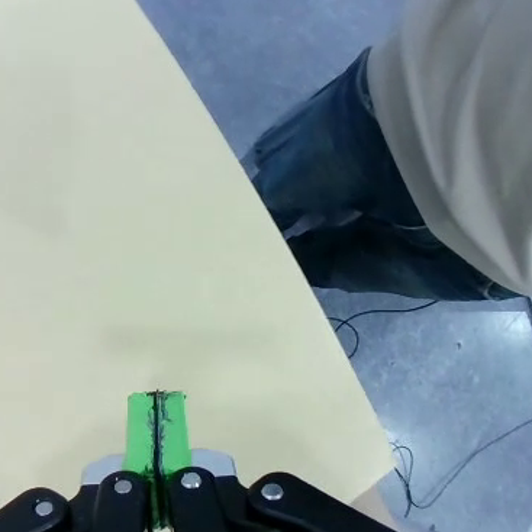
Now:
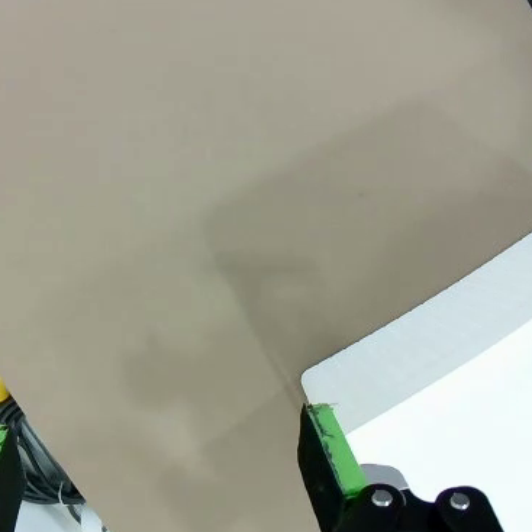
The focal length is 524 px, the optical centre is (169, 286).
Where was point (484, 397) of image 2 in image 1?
out of view
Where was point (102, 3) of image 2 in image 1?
out of view
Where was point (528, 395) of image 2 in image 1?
out of view
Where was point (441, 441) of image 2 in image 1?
out of view
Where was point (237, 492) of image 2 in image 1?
out of view
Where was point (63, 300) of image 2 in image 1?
out of view
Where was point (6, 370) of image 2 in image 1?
out of view
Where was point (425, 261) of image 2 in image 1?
out of view
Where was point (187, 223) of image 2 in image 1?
out of view
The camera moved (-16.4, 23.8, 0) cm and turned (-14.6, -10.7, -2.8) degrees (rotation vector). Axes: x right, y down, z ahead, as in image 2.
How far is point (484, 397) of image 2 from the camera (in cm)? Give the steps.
Same point in image 1: out of view, so can't triangulate
Depth ≈ 27.4 cm
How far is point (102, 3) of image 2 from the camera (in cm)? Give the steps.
Same point in image 1: out of view, so can't triangulate
Depth ≈ 37.3 cm
